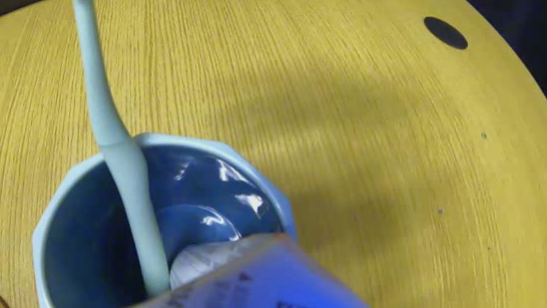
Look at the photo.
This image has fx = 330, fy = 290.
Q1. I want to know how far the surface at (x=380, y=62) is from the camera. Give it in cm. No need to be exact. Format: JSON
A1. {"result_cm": 26}

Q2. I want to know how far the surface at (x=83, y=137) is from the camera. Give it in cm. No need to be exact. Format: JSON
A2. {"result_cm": 19}

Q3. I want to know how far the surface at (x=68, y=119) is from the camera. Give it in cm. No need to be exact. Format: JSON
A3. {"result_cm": 20}

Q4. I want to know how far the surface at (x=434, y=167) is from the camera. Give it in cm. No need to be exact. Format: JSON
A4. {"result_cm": 22}

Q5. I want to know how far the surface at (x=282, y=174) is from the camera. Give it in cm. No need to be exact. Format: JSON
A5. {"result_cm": 20}

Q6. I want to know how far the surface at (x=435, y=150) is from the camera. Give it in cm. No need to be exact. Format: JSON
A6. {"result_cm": 23}

